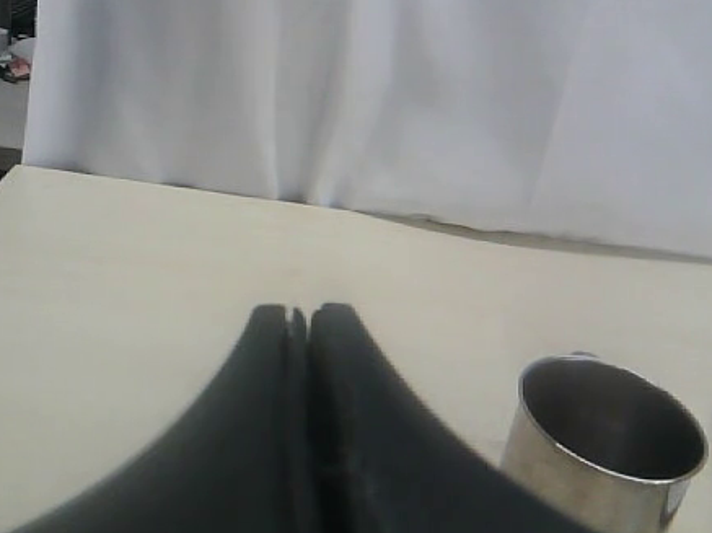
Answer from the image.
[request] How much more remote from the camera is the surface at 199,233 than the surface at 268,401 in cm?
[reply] 52.4 centimetres
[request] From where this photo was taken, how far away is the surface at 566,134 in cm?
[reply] 66.1 centimetres
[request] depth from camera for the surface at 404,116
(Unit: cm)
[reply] 64.6 centimetres
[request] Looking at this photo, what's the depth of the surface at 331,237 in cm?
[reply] 64.5 centimetres
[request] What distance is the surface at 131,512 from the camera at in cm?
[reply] 6.3 centimetres
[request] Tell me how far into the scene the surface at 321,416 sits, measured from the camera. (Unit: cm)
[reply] 9.5 centimetres
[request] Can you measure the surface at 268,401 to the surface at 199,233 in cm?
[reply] 53.7 centimetres
